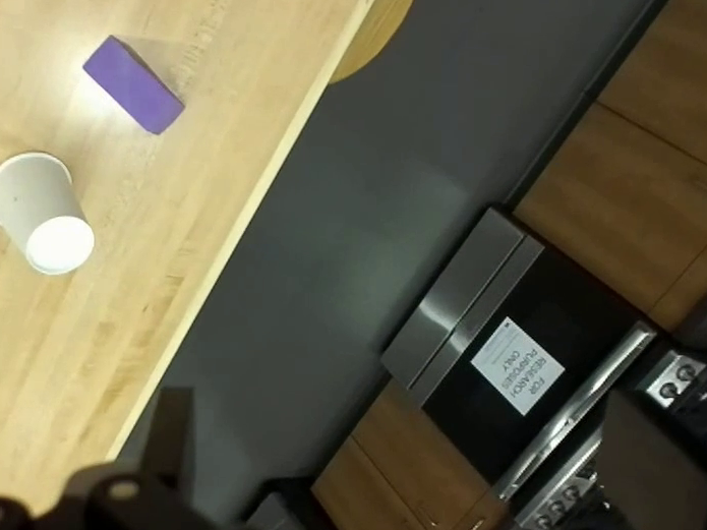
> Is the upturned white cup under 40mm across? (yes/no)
no
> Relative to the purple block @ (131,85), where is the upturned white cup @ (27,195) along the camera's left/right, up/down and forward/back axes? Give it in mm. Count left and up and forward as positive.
(84, -95, -12)
